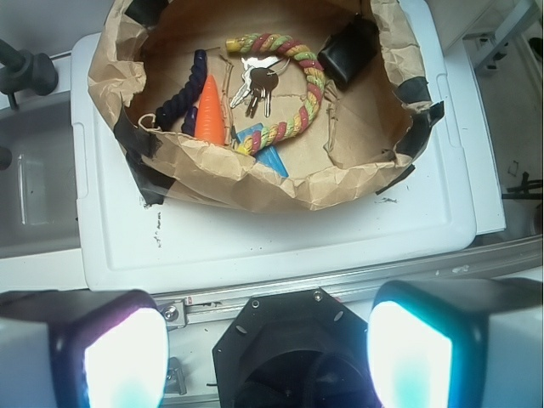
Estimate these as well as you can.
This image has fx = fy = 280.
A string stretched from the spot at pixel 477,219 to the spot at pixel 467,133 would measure 0.093 m.
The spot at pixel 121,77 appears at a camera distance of 0.198 m.
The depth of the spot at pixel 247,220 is 0.281 m.
